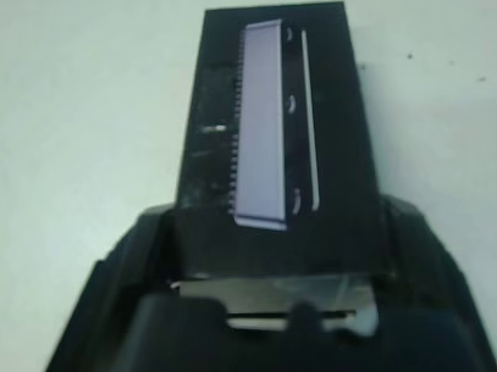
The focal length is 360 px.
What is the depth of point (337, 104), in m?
0.11
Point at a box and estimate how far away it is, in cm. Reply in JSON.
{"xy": [279, 198], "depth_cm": 9.7}
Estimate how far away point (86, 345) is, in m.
0.07
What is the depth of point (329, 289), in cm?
9.1
